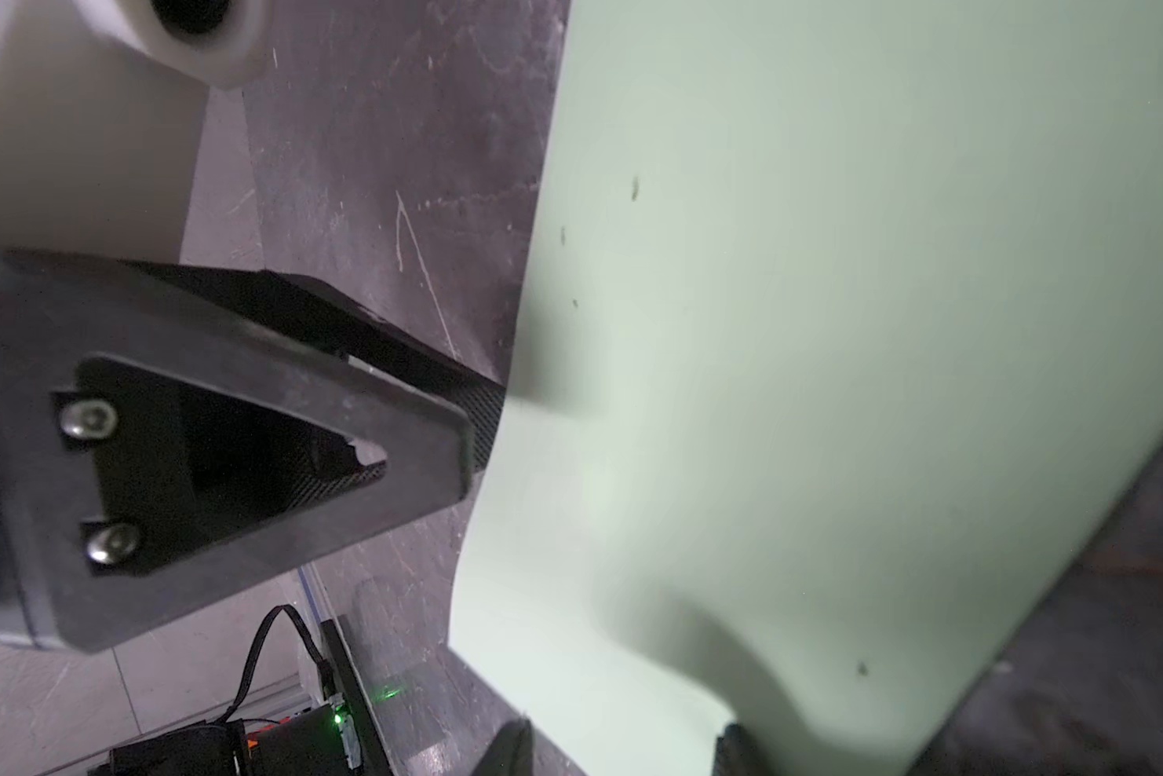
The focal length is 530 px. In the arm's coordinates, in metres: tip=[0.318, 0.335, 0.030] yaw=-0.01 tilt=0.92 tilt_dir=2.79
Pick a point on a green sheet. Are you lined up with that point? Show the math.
Green sheet: at (925, 220)
Spot straight below the gripper: (679, 709)
Offset right in the image ≈ 0.039 m
Offset up in the image ≈ 0.079 m
Image right, in the arm's axes = (cos(yaw), sin(yaw)) = (cos(-0.01), sin(-0.01)) = (1.000, -0.010)
Image up, in the arm's axes = (-sin(yaw), cos(yaw)) = (0.010, 1.000)
Move = offset right × image right + offset up × image up = 0.039 × (1.000, -0.010) + 0.079 × (0.010, 1.000) = (0.040, 0.079) m
Goal = tip + move = (0.318, 0.335) + (0.040, 0.079) = (0.358, 0.414) m
Distance to move = √(0.040² + 0.079²) = 0.089 m
Lined up (within 0.02 m)? 0.089 ≥ 0.02, so no
